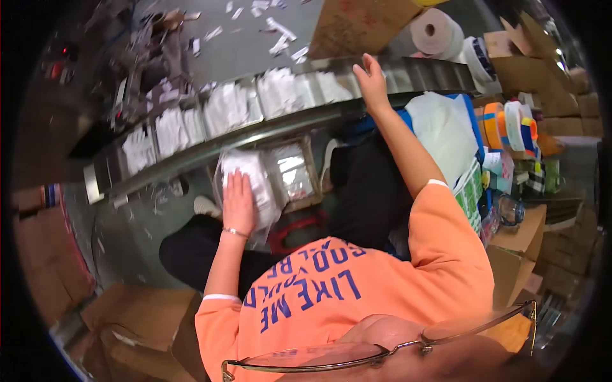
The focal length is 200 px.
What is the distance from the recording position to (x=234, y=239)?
35.5 centimetres

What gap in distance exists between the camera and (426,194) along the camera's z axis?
0.980 feet

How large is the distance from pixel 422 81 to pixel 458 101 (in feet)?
0.578

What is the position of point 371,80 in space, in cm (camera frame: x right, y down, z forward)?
(11.2, -19.9, 31.7)

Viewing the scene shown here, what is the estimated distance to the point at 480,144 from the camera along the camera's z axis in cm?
53.8

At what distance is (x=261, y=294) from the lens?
299 millimetres

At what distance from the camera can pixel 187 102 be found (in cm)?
40.5

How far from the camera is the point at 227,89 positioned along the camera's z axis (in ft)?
1.318

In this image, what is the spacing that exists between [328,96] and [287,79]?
15.3 centimetres

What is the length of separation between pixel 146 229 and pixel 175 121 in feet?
2.268

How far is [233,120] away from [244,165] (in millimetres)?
114

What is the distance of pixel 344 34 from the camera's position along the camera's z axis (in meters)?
0.538

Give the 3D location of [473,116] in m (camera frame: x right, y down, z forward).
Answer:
(0.613, -0.266, 0.521)

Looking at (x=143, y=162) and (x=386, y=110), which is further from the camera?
(x=143, y=162)

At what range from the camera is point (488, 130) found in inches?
21.74

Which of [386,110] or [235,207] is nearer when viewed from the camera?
[386,110]

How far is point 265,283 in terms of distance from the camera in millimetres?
324

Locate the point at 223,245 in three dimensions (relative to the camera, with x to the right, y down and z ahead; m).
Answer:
(-0.171, 0.115, 0.344)

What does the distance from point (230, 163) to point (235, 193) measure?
8.8 cm

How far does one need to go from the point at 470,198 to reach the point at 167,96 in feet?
3.864
